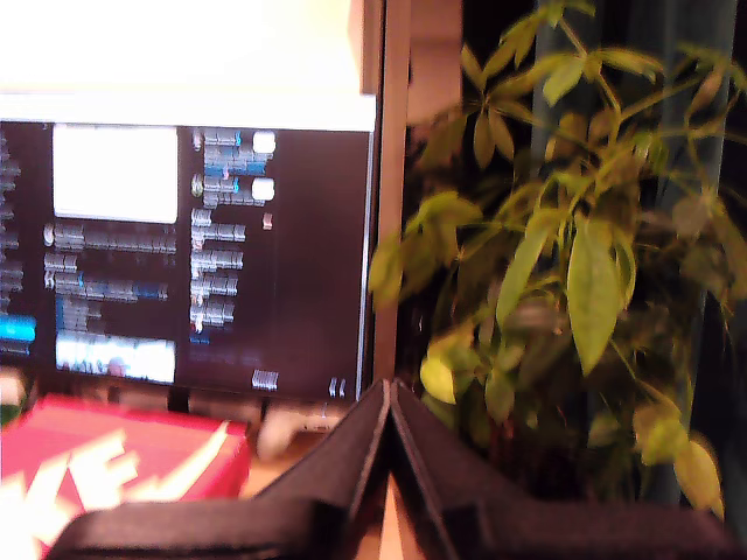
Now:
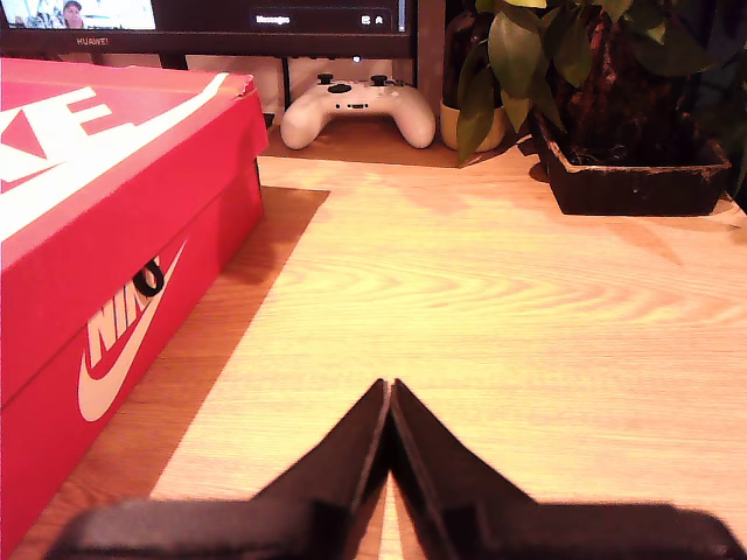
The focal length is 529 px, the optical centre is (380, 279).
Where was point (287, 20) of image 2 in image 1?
[275, 385]
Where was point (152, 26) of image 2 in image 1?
[170, 379]
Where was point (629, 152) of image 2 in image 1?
[531, 487]
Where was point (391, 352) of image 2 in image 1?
out of view
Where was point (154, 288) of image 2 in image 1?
out of view
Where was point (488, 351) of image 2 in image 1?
out of view
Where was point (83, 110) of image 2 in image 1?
[116, 467]
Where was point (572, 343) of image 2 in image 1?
out of view
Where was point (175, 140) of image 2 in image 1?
hidden
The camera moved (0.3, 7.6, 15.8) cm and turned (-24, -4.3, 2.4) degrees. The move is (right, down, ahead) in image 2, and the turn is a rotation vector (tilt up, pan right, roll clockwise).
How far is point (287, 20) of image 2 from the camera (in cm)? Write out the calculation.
Same point in image 1: (275, 385)
Lens distortion: small
With the camera's turn undone = (275, 385) rotated by (24, 4.3, -2.4) degrees = (316, 164)
Parallax in y = 164 - 20 = 144 px
Pixels from centre = 164 - 279 = -115 px
Depth = (focal length × move down - pixels from centre × move ahead) / parallax = (529 × 7.6 - (-115) × 15.8) / 144 = (4020.4 - (-1817)) / 144 = 5837.4 / 144 = 40.5 cm
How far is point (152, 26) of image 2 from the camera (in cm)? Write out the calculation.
Same point in image 1: (170, 379)
Lens distortion: small
With the camera's turn undone = (170, 379) rotated by (24, 4.3, -2.4) degrees = (214, 162)
Parallax in y = 162 - 26 = 136 px
Pixels from centre = 162 - 279 = -117 px
Depth = (focal length × move down - pixels from centre × move ahead) / parallax = (529 × 7.6 - (-117) × 15.8) / 136 = (4020.4 - (-1848.6)) / 136 = 5869 / 136 = 43.2 cm
